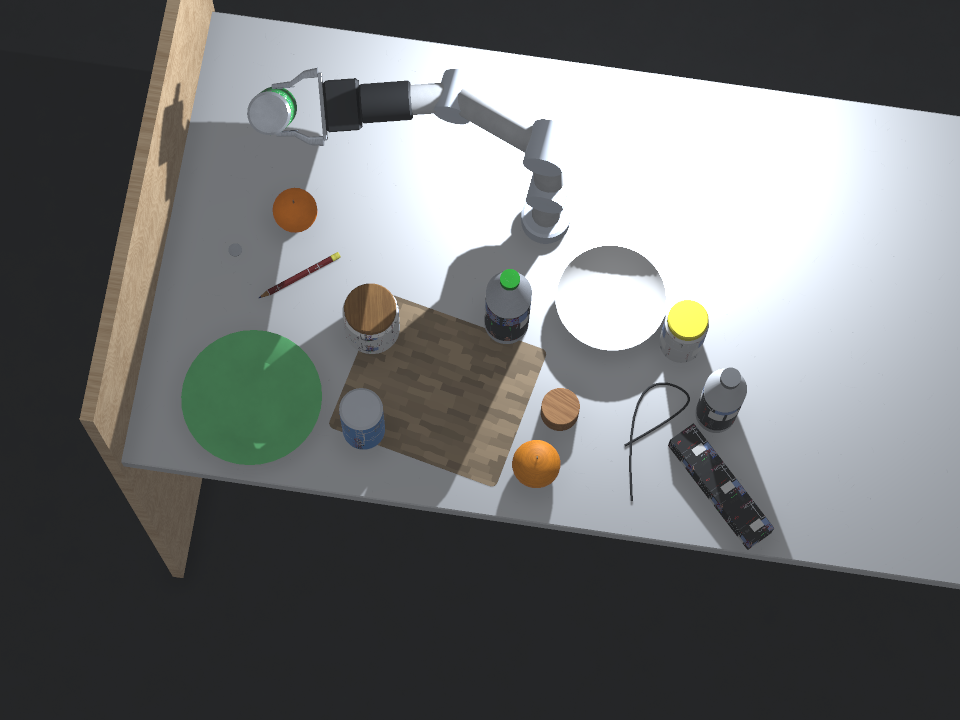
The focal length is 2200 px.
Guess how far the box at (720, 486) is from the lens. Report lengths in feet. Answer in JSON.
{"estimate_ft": 11.1}
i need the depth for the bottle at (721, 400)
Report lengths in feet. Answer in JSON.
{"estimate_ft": 10.8}
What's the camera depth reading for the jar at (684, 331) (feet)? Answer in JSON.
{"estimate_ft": 11.0}
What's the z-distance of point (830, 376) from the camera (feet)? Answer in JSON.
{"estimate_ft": 11.4}
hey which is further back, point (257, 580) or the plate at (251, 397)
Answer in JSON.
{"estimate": "point (257, 580)"}
